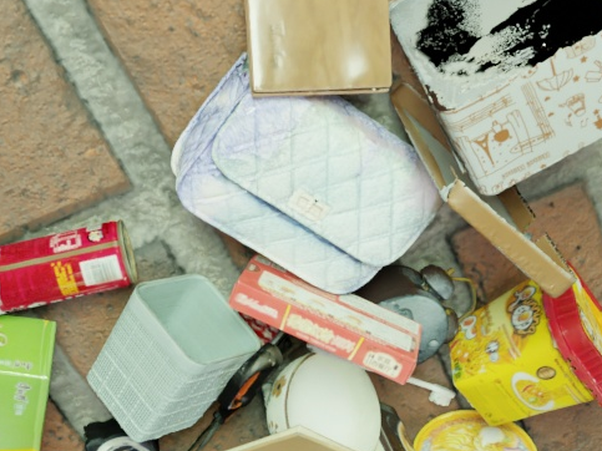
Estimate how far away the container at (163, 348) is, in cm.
95.0
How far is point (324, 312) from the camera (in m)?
0.90
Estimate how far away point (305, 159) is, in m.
0.84
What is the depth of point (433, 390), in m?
1.03
